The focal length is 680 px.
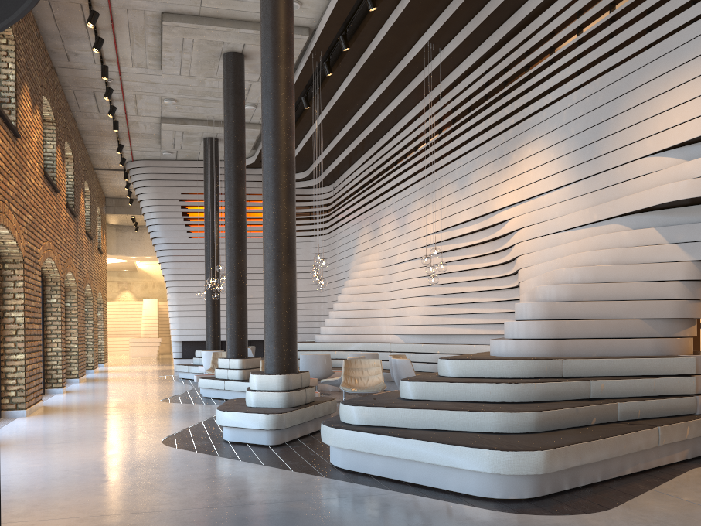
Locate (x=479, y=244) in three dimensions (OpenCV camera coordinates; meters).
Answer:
(2.05, -0.29, 10.99)

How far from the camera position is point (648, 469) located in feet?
18.3

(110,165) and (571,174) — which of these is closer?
(571,174)

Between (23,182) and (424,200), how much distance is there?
664 cm

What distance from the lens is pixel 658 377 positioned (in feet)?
20.1

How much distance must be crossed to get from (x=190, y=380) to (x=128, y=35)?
7926 millimetres

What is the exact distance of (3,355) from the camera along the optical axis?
9.38 metres

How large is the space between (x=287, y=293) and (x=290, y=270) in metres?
0.26

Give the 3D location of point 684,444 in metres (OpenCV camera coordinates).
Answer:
(2.93, 1.59, 5.90)

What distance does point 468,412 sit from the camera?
5.24 meters

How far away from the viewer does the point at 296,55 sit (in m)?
12.4

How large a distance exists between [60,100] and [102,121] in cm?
251

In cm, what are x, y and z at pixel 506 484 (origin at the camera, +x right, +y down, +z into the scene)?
(107, 152, 457)

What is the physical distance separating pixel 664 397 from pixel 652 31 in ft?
11.7

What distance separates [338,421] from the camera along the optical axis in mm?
5921

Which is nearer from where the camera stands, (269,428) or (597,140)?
(269,428)

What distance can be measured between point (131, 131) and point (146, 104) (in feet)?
6.99

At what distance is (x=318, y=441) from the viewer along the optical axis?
23.4 feet

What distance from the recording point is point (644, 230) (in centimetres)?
686

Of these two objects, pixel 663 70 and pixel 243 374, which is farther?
pixel 243 374

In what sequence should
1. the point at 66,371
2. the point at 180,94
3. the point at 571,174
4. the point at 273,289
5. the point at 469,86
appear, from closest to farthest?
the point at 273,289
the point at 571,174
the point at 469,86
the point at 180,94
the point at 66,371

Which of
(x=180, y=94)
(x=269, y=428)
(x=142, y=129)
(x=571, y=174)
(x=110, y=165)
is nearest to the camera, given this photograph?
(x=269, y=428)

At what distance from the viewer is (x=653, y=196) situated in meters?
6.70
